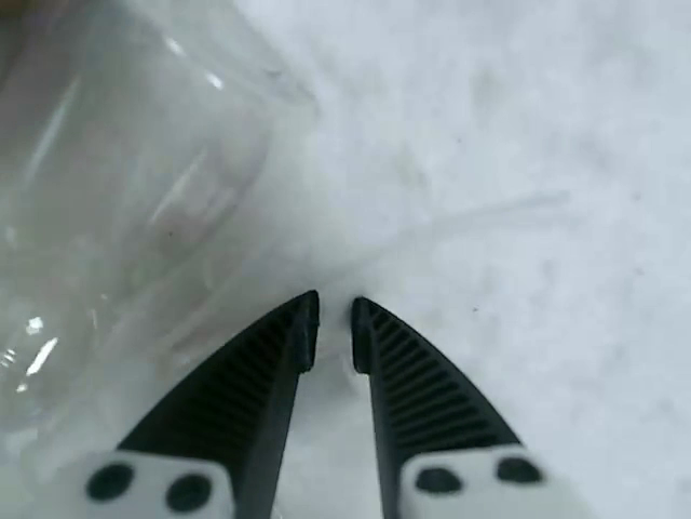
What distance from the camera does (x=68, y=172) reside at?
13.1cm

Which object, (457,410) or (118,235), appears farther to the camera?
(118,235)

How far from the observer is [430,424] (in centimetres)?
9.3

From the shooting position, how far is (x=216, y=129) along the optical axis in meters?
0.132

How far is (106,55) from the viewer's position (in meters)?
0.124

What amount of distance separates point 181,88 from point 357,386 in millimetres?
101

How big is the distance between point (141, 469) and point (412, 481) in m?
0.042

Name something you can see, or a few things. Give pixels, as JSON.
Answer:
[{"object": "thin clear tube", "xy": [475, 222]}]

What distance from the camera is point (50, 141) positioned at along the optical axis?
0.420ft

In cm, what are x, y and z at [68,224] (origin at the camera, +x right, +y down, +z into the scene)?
(-8.0, -1.0, 13.6)

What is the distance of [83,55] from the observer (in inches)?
4.86

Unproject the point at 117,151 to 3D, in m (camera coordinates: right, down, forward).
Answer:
(-0.064, -0.029, 0.132)

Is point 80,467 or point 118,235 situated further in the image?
point 118,235

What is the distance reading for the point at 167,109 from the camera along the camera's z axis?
129 millimetres

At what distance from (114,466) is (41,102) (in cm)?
9.7

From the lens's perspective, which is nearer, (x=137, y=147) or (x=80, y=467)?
(x=80, y=467)

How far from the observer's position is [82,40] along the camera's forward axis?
122mm

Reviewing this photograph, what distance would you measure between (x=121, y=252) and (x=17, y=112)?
0.044m
